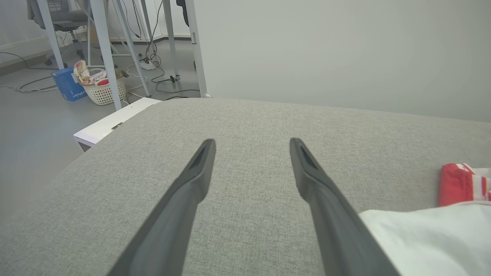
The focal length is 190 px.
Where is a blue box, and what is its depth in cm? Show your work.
Location: (70, 88)
Edges: (61, 69), (76, 99)
Span in pixels = √((76 - 61)² + (99 - 69)²) = 34 px
True span ≈ 19.9 cm
Distance = focal length × true span / span in pixels = 190 × 19.9 / 34 = 111.2 cm
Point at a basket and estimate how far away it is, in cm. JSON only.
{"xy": [98, 91], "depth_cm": 112.1}
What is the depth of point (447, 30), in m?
0.413
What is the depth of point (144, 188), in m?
0.219
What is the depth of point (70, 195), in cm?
21.7
